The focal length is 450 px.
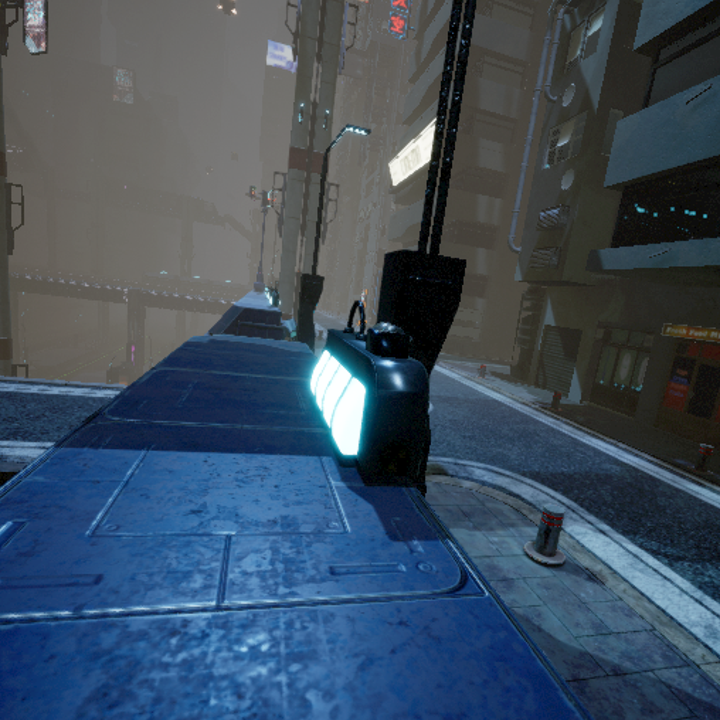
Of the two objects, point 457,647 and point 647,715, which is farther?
point 647,715

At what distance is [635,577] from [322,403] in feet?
15.6

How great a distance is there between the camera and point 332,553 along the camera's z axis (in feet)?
3.54

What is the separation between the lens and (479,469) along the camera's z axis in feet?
24.9

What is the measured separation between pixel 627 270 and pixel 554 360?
23.5ft

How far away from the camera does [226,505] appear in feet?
4.16

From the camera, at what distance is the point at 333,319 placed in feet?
158

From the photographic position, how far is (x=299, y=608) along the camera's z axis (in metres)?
0.87

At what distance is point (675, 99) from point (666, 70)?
1328 millimetres

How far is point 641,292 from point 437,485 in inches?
416

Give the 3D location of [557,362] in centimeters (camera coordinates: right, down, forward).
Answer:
(756, 14, 1688)

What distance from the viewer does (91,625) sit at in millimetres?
783

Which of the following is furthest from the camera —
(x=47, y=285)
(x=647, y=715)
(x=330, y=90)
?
(x=47, y=285)

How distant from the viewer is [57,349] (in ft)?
253

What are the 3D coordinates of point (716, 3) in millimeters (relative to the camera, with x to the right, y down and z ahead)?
(6930, -6856, 8965)

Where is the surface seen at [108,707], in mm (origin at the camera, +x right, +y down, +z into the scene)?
(-357, 498, 631)

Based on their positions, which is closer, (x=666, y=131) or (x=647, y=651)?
(x=647, y=651)

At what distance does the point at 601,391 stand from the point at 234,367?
14.7 m

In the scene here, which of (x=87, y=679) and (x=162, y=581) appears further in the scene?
(x=162, y=581)

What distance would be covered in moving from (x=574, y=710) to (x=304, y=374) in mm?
2869

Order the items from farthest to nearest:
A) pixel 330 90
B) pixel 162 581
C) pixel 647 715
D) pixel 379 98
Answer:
pixel 379 98, pixel 330 90, pixel 647 715, pixel 162 581

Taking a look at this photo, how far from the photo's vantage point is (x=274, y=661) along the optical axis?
29.0 inches

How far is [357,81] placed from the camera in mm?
62609
